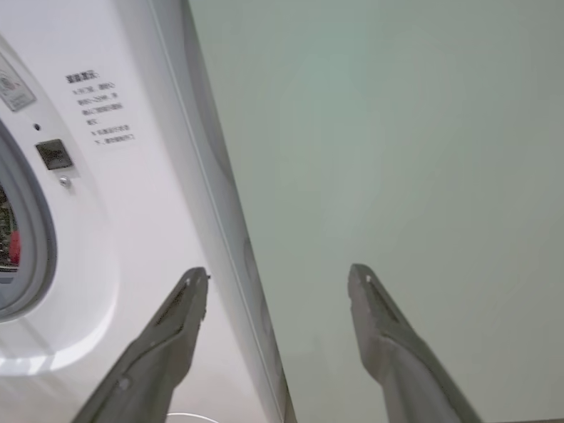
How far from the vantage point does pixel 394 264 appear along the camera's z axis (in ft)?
0.95

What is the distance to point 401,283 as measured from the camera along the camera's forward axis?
0.30 metres

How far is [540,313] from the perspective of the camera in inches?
12.40

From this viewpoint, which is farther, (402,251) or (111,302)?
(111,302)

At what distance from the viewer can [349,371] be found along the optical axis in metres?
0.37

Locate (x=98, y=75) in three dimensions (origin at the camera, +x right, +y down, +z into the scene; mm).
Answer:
(-114, -84, 213)

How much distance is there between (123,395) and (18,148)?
0.28 metres

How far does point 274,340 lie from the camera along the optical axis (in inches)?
15.00

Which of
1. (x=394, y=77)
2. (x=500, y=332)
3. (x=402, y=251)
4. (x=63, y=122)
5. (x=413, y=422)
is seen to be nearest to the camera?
(x=413, y=422)

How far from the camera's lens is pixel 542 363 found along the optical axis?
35.1 centimetres

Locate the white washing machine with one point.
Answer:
[132,248]

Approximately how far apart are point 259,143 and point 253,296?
0.539 ft

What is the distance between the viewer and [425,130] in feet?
0.76

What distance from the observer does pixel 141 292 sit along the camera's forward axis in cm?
31.4

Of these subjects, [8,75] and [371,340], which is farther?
[8,75]

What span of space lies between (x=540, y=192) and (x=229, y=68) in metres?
0.23

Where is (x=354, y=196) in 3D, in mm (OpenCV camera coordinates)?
(53, -11, 259)

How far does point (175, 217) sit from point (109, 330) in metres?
0.17
